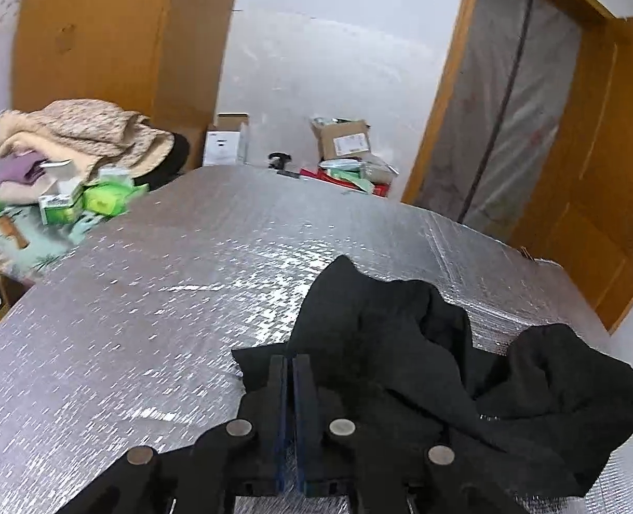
Seen from the camera, the spot at 315,122 lies at a depth of 1.3 meters.
The spot at 346,143 is at a depth of 1.2 meters.
Compared with the spot at 278,308, the spot at 326,214 is farther from the lens by 0.2 meters.
Along the camera's viewing axis, the spot at 507,106 is 1.4 meters out.
The z-distance from the camera to the spot at 511,116 is 1.4 meters.
The distance between the camera and the spot at 375,89 comes out to 1.2 meters.
